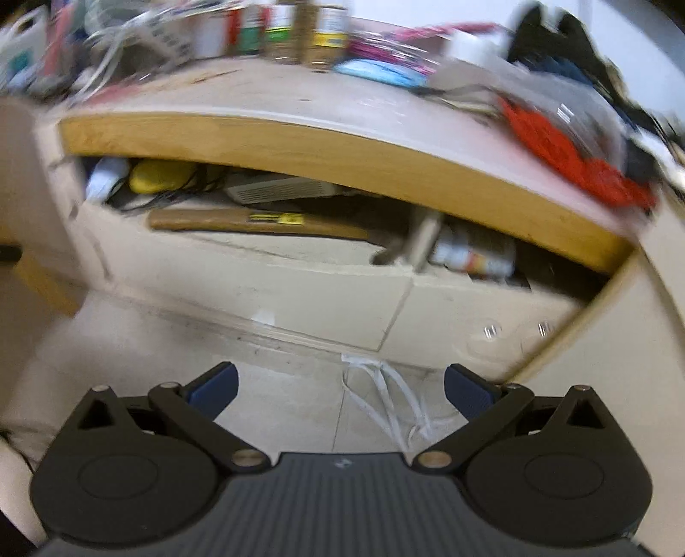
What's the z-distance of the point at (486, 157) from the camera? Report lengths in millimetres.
241 millimetres
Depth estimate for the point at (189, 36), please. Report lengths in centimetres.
32.1 centimetres
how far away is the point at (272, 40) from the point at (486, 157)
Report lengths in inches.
13.9 inches
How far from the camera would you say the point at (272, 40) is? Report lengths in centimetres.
35.6 centimetres
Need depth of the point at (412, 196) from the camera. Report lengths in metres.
0.265 metres
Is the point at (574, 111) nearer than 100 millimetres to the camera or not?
nope
